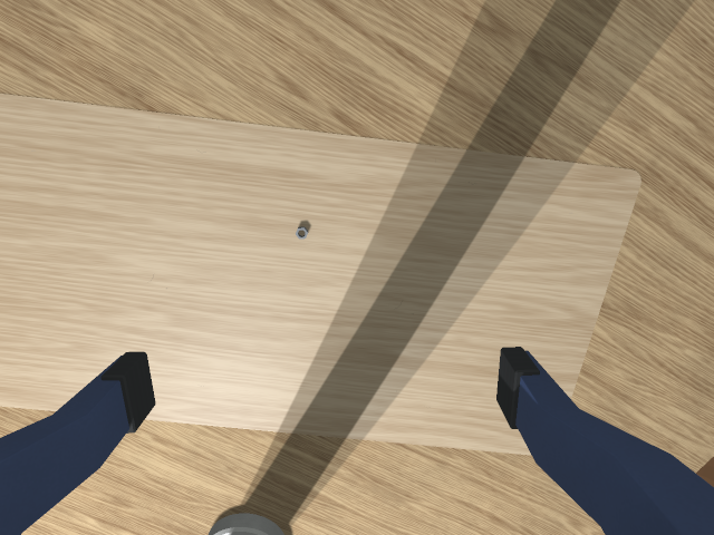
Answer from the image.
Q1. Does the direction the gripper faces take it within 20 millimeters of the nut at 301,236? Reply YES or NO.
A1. NO

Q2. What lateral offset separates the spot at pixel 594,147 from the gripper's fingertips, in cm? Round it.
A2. About 20 centimeters right.

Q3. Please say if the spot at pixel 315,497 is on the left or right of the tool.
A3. Should be left.

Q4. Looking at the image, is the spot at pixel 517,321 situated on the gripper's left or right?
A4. Going by the photo, right.

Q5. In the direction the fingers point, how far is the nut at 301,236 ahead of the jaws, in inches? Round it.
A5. Around 10 inches to go.

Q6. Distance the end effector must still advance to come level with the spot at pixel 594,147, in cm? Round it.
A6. Something like 26 centimeters.

